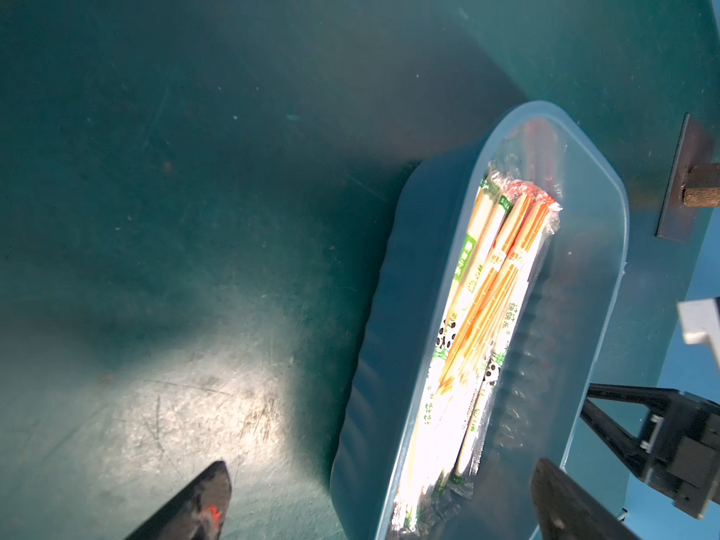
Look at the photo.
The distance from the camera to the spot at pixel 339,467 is 16.1 cm.
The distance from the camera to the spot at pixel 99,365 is 12.1 cm.
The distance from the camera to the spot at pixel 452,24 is 16.8 cm.
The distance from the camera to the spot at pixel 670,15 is 28.2 cm.
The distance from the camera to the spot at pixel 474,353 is 19.4 cm.
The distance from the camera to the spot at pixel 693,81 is 33.5 cm.
